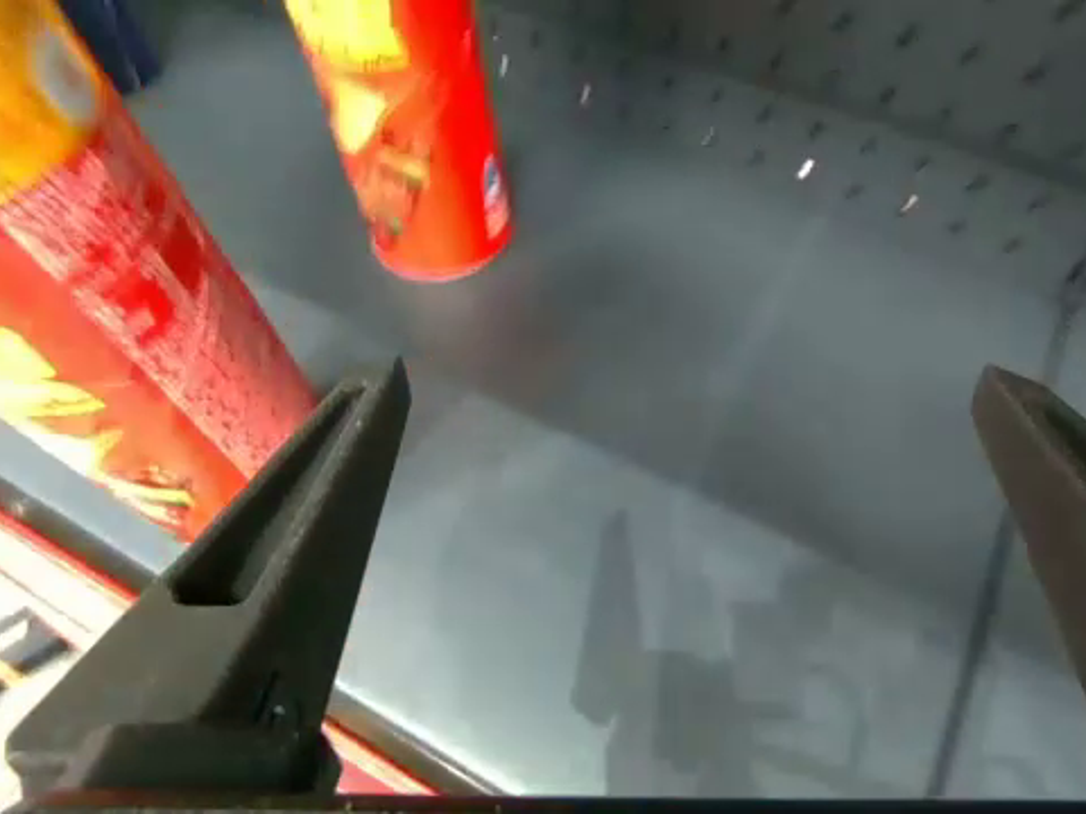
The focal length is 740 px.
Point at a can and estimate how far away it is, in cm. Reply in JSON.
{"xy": [392, 48], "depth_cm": 26.4}
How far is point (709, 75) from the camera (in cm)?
39.7
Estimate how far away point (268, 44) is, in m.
0.466
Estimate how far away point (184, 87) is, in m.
0.445
